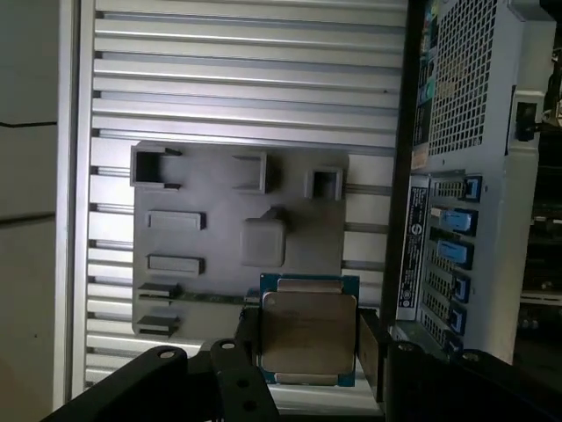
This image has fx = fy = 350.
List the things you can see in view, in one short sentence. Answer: I can see a CPU, black gripper fingers, a grey plate with raised holders, a slatted silvery surface and an open metal equipment chassis with blue parts.
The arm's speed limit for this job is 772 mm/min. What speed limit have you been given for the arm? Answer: 772 mm/min
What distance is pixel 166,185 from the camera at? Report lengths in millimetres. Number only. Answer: 344
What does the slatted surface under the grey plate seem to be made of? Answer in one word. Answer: Metal
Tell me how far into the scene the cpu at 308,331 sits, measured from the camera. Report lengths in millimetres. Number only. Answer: 158
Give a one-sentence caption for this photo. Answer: A black gripper holds a square CPU above a slatted metal surface beside an open equipment chassis.
